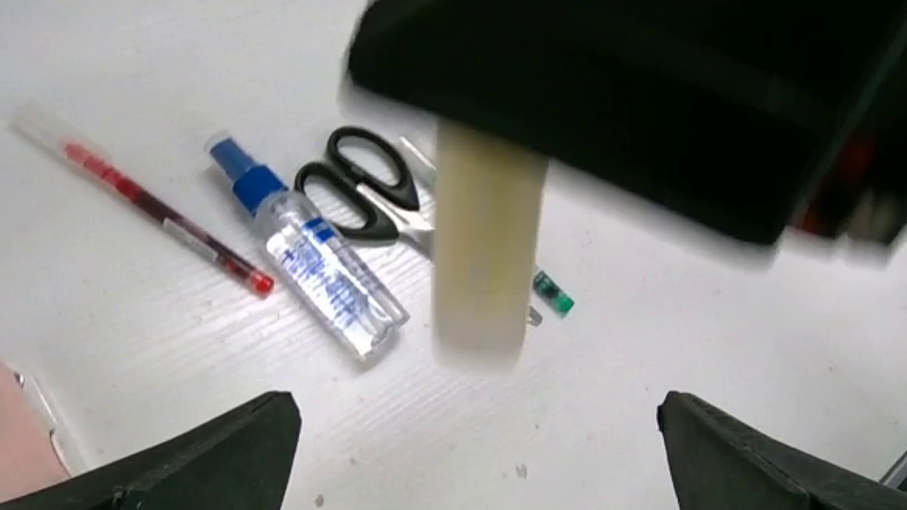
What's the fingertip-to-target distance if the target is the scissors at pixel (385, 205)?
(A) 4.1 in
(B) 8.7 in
B

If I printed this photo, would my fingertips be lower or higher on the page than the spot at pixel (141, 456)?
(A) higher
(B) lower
A

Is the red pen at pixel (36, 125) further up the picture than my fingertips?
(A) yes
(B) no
A

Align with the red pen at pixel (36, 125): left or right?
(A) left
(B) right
A

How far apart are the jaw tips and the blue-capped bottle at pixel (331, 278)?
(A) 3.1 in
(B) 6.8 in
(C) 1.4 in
B

